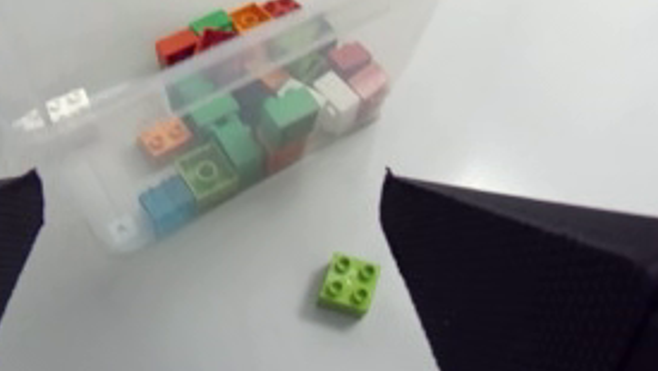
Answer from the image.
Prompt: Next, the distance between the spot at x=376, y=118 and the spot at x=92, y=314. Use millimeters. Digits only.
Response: 248

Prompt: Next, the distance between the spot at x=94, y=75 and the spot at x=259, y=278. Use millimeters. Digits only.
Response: 198

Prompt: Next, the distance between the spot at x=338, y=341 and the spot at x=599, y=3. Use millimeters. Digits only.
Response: 452

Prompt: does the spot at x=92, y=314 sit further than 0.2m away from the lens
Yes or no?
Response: Yes.

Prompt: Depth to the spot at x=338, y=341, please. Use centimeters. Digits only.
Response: 33.4

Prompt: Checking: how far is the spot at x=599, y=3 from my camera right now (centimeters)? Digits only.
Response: 52.9

